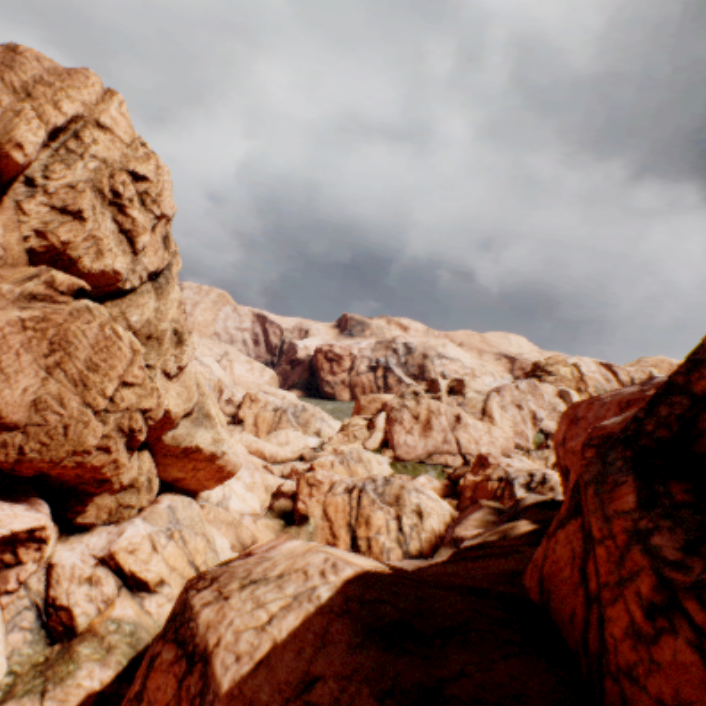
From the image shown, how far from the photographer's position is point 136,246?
3189 centimetres

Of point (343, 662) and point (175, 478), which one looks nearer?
point (343, 662)

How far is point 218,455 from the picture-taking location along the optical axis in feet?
119

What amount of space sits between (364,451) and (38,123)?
37444mm

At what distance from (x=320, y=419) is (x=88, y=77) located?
176 ft

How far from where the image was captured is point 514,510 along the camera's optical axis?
84.7 feet

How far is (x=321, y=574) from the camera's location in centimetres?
1372

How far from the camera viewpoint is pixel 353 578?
1355cm

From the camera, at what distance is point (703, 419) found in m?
10.7

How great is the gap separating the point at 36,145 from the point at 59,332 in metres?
9.49

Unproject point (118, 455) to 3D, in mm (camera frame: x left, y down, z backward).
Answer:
(13012, 5690, -30103)

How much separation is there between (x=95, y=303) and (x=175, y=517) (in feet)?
46.0

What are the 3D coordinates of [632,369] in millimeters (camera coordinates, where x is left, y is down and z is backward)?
(-32642, 2100, -72565)

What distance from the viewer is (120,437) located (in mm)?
29851

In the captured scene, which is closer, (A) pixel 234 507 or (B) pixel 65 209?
(B) pixel 65 209

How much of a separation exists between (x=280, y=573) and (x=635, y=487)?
8.41 metres

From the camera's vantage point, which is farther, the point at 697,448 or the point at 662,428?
the point at 662,428

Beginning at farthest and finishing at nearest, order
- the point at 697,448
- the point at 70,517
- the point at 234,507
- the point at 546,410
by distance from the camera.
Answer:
1. the point at 546,410
2. the point at 234,507
3. the point at 70,517
4. the point at 697,448

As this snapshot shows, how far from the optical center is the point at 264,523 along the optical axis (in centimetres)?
4317

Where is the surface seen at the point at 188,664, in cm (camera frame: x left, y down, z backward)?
(380, 711, -1261)

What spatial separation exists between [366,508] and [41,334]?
25716 millimetres

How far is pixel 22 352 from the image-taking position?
24604 mm

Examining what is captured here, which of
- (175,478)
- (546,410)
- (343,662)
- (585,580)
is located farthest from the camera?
(546,410)
